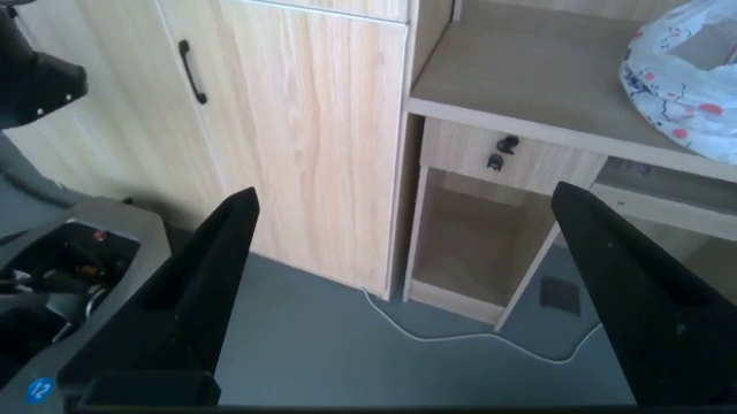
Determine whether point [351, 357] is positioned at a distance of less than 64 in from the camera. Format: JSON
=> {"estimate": true}
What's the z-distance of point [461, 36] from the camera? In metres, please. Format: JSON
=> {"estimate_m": 0.751}
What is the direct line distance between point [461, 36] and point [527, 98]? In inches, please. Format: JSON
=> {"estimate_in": 8.8}
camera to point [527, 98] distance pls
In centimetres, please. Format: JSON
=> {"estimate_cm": 61.9}
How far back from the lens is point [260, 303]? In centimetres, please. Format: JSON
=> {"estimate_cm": 112.3}
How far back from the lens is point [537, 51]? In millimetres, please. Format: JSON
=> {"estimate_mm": 719}
